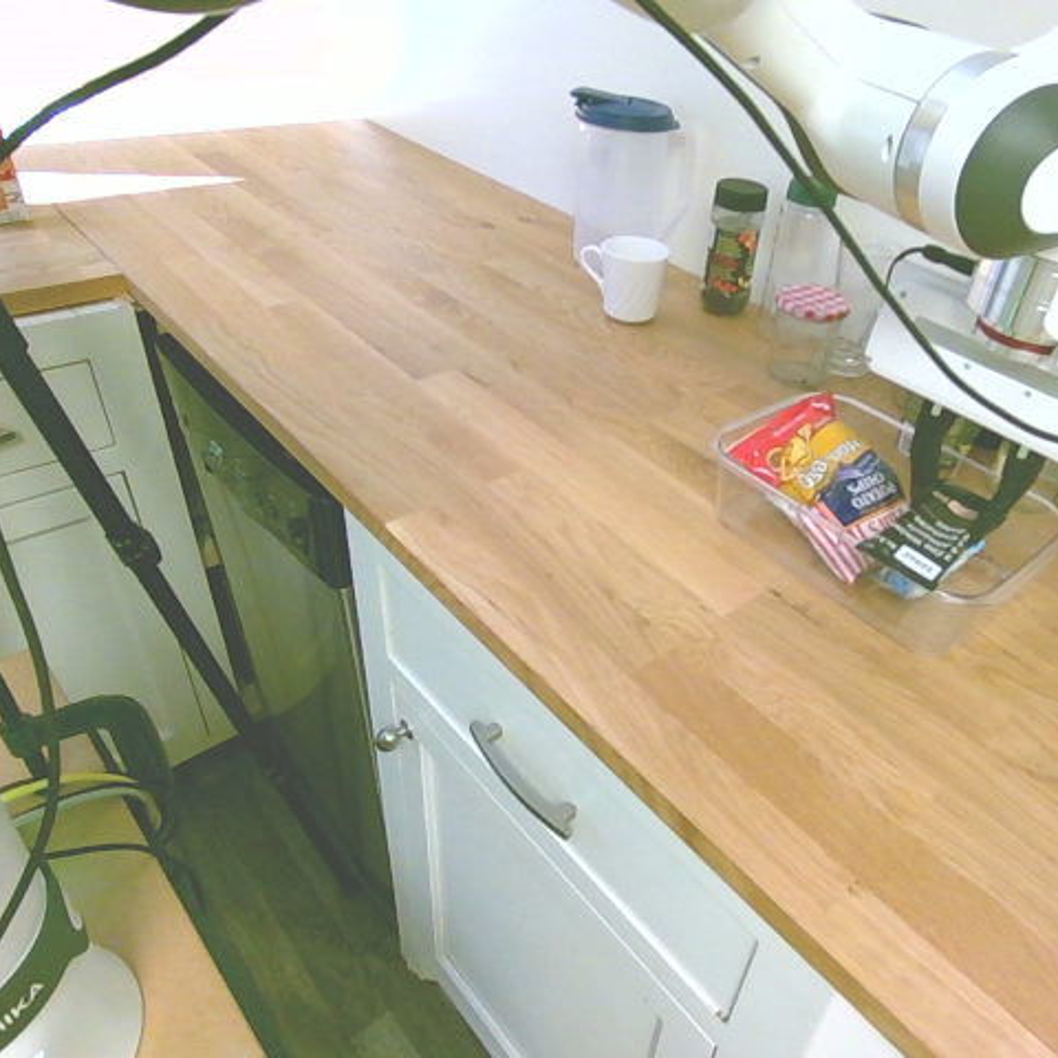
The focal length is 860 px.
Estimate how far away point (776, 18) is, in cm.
42.6
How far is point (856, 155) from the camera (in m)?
0.474
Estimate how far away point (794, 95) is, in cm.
46.9
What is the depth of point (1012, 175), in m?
0.404
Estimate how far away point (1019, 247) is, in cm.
43.8
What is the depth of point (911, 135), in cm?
43.4
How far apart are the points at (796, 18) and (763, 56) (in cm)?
2.3
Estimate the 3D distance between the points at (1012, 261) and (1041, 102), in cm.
12.1
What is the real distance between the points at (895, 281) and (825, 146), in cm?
14.3
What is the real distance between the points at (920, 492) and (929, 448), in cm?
3.7
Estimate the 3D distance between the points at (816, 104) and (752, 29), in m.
0.070
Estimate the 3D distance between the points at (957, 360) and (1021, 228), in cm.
16.2
